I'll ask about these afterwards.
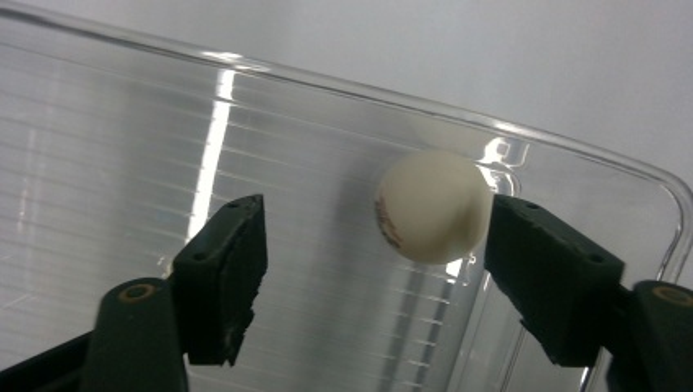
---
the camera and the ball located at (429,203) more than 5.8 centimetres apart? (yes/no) Yes
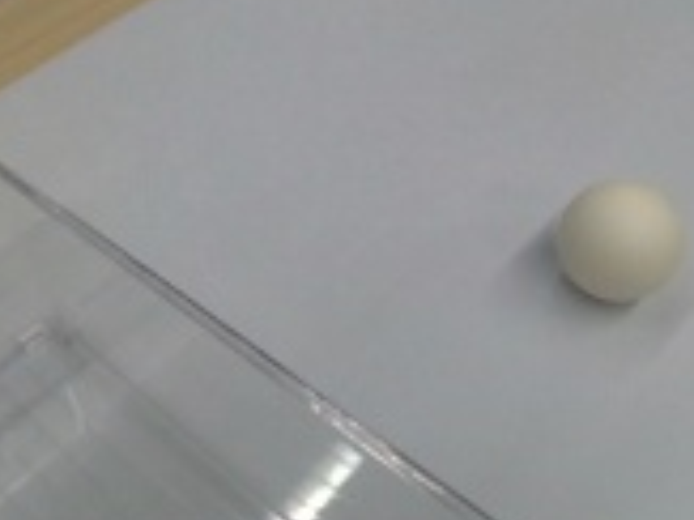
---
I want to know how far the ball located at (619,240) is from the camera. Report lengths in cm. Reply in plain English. It's about 29 centimetres away.
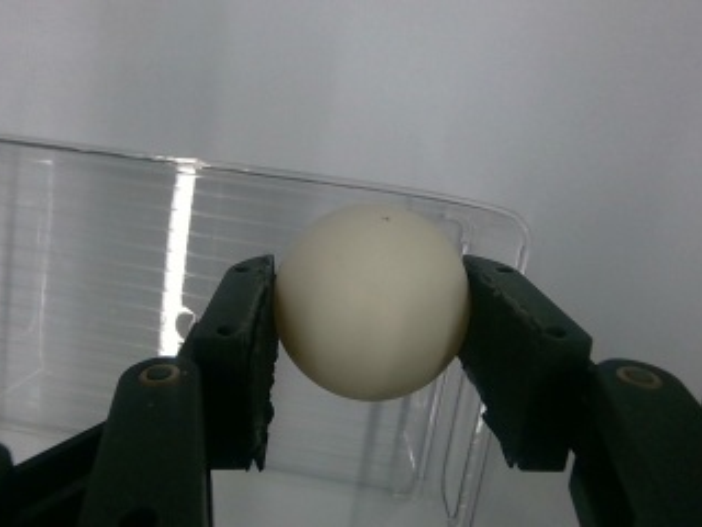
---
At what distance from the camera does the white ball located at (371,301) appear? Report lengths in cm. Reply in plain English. That's 8 centimetres.
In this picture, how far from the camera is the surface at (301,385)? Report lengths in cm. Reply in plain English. I'd estimate 25 centimetres.
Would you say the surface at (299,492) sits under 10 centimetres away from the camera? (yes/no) No
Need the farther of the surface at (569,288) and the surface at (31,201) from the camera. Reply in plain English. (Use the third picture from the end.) My answer is the surface at (31,201).
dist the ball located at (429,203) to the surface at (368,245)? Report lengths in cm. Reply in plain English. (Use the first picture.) Approximately 5 centimetres.
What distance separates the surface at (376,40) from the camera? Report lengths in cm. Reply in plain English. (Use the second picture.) I'd estimate 42 centimetres.
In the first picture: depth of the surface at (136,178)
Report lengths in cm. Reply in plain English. Maybe 16 centimetres.
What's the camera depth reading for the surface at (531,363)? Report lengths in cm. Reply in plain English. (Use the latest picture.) Maybe 6 centimetres.
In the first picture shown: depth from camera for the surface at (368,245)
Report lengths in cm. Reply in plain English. Its depth is about 16 centimetres.
